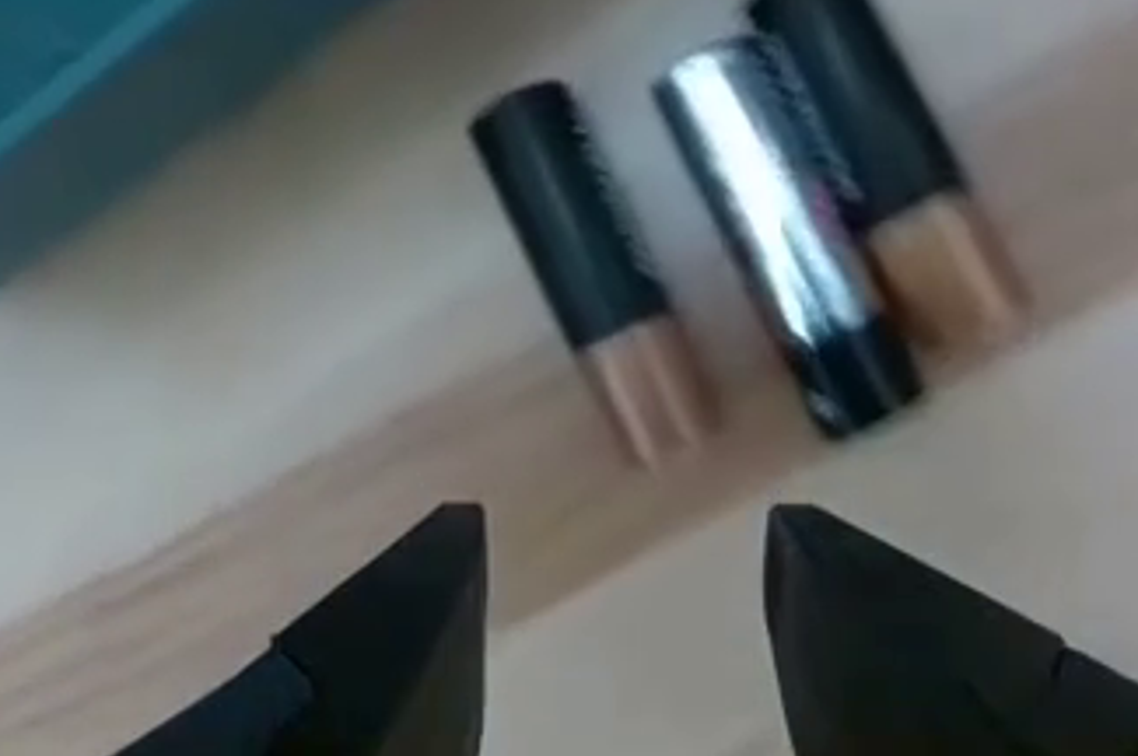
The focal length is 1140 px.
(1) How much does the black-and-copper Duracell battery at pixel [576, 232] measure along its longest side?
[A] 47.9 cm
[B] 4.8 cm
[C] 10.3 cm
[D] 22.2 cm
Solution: [B] 4.8 cm
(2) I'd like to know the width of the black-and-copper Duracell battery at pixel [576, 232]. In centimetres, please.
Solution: 1.3 cm.
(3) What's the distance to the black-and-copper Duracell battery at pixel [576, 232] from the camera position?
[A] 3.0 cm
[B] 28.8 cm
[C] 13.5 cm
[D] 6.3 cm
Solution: [C] 13.5 cm
